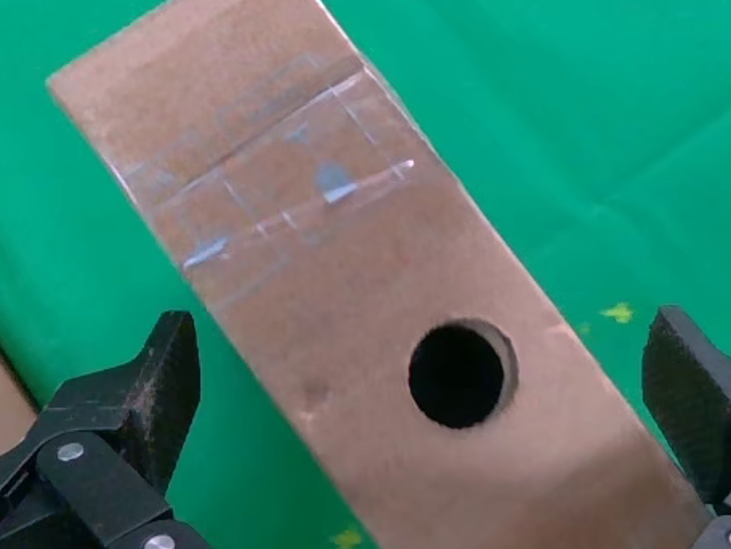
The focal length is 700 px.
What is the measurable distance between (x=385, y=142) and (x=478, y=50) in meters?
0.262

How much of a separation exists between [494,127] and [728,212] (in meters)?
0.137

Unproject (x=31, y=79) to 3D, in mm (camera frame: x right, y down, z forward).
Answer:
(-172, -100, 362)

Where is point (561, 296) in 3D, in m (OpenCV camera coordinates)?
(0.106, 0.012, 0.374)

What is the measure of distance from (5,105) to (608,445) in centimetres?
34.5

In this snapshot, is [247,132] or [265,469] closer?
[247,132]

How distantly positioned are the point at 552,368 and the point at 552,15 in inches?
11.74

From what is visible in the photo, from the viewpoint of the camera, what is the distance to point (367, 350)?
0.445ft

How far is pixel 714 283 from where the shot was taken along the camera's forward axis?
1.234 feet

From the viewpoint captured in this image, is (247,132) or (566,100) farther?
(566,100)

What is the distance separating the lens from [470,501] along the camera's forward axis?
134mm

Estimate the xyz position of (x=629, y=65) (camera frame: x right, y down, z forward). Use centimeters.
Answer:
(14.4, -11.4, 38.1)

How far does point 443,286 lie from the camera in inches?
5.40

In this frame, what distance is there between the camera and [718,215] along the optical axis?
37.8 centimetres

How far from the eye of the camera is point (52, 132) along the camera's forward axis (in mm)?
361

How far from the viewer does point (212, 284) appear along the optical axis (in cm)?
13.5

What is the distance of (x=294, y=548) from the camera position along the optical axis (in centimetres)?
35.9

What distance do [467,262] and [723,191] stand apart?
302 mm

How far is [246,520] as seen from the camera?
0.359 m

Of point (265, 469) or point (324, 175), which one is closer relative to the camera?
point (324, 175)

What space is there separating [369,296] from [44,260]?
0.903 ft
